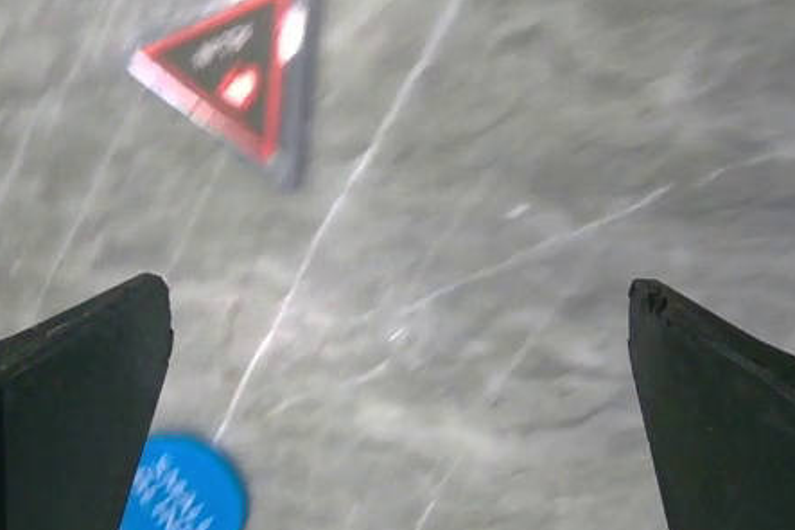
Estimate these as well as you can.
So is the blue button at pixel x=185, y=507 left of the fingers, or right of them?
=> Left.
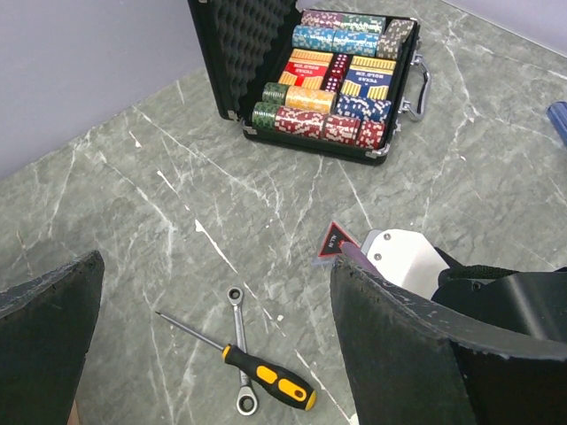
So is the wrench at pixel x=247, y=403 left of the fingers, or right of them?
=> Right.
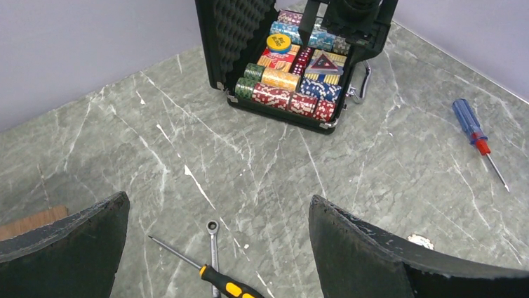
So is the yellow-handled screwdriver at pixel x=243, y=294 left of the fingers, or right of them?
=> Right.
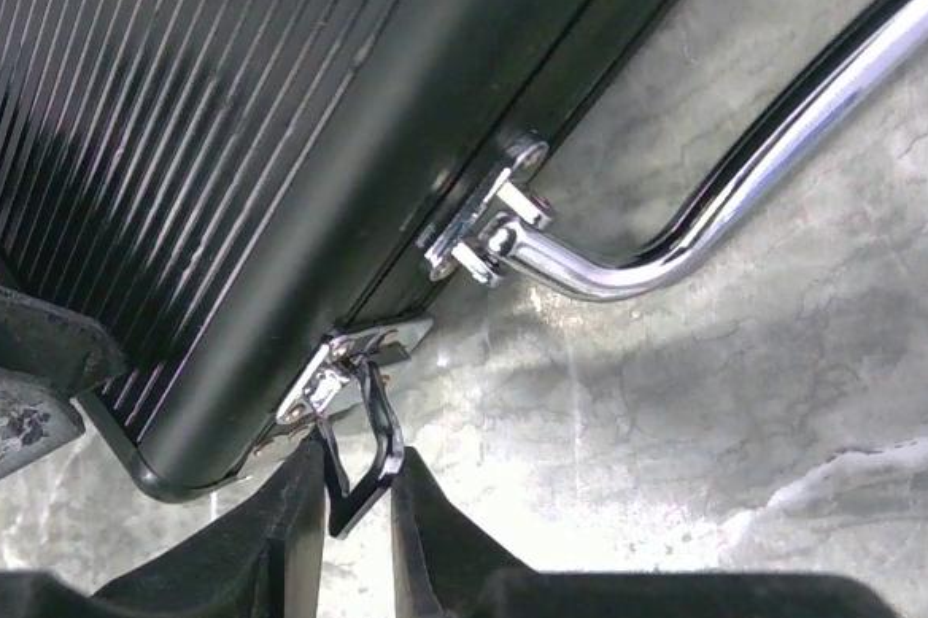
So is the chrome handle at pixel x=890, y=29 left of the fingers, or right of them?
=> Right.
